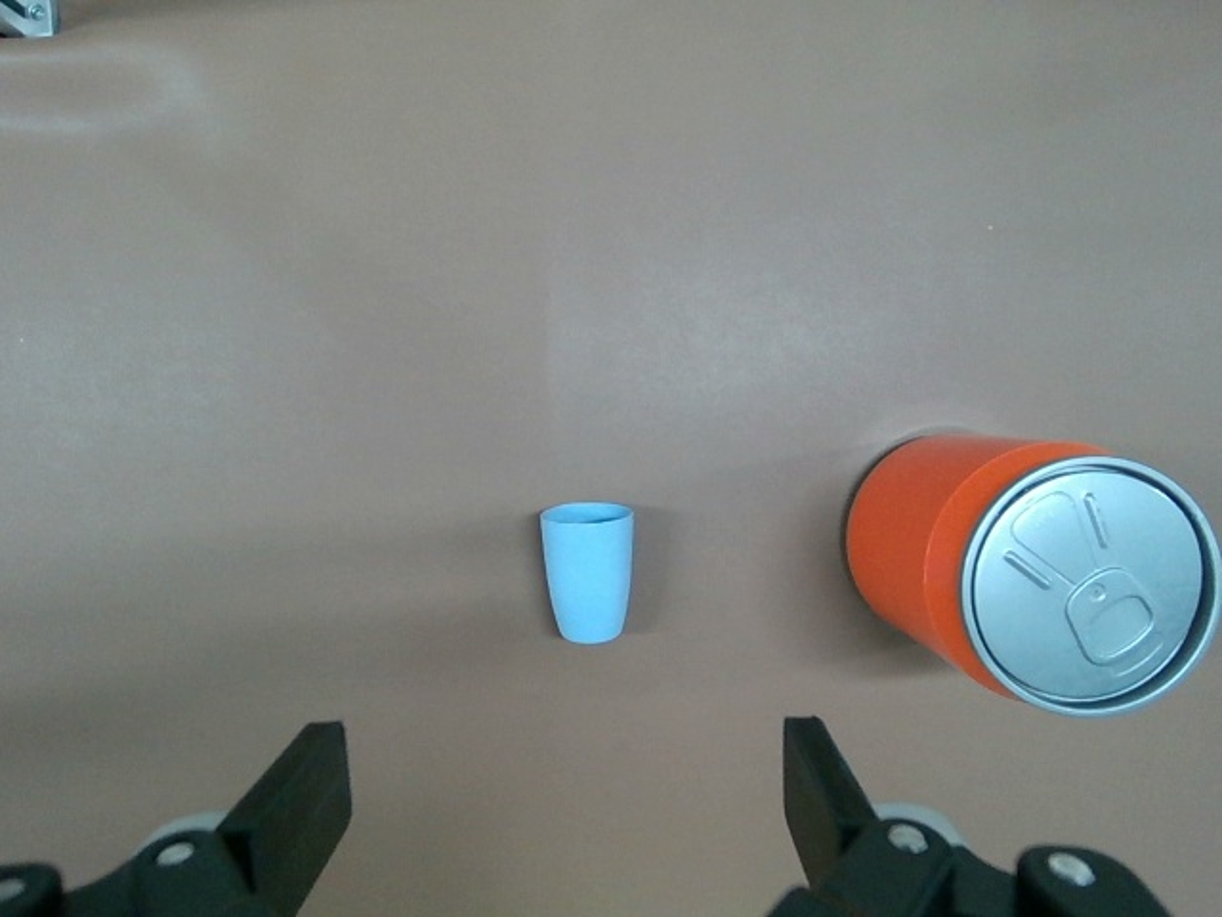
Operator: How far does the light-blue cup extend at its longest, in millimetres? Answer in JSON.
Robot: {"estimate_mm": 120}
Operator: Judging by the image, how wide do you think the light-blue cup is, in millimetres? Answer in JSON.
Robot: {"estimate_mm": 70}
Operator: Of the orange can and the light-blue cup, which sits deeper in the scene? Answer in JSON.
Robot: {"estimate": "light-blue cup"}
